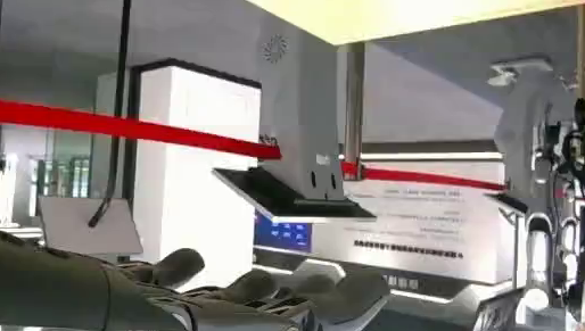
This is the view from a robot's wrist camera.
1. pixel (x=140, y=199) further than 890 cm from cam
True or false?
False.
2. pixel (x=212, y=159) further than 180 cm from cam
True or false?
True.
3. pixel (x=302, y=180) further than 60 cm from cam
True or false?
True.
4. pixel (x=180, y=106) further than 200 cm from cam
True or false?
True.
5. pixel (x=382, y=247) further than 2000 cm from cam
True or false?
False.
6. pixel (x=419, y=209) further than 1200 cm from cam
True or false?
False.
